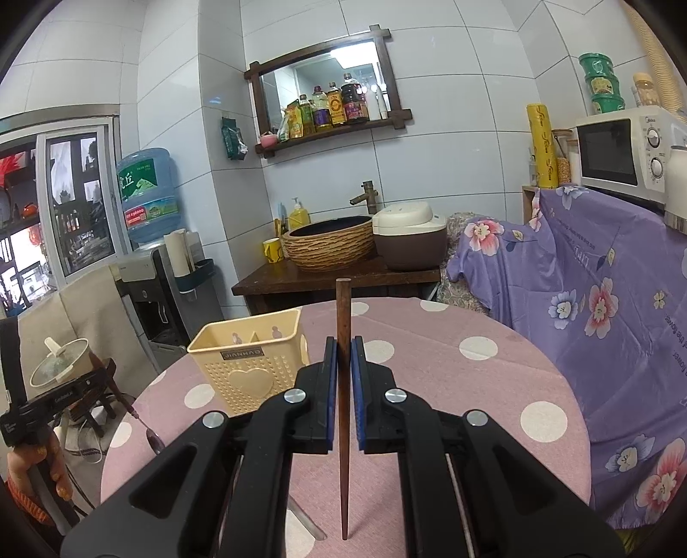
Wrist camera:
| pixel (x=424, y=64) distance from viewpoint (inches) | 35.1 |
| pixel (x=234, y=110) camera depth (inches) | 40.2 |
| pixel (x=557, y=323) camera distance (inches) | 24.7 |
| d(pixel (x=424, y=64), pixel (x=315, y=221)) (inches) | 38.6 |
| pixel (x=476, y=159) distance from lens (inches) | 40.1 |
